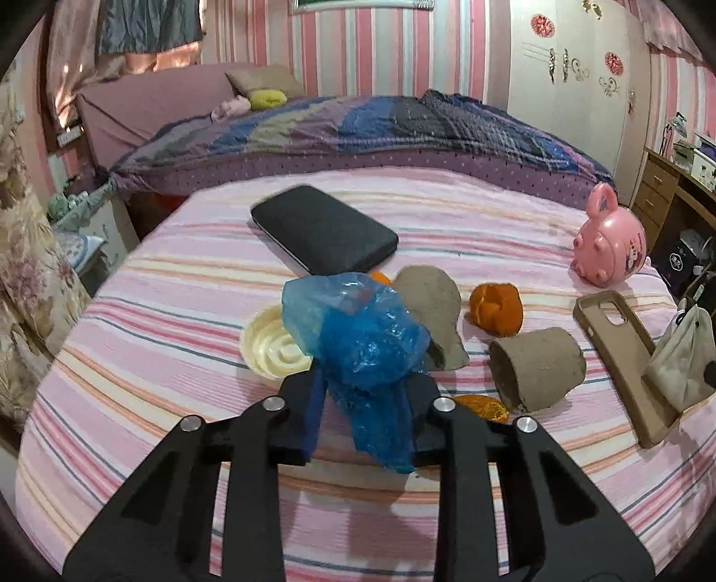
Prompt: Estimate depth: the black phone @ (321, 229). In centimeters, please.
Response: The camera is 24.3 cm from the black phone @ (321, 229).

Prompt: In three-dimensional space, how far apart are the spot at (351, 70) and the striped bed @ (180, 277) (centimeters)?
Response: They're about 267.6 cm apart.

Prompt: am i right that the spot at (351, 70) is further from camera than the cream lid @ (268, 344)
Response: yes

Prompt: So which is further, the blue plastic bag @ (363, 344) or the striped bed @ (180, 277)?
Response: the striped bed

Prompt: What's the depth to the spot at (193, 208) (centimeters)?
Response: 32.6 cm from the camera.

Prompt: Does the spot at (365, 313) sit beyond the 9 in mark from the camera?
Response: no

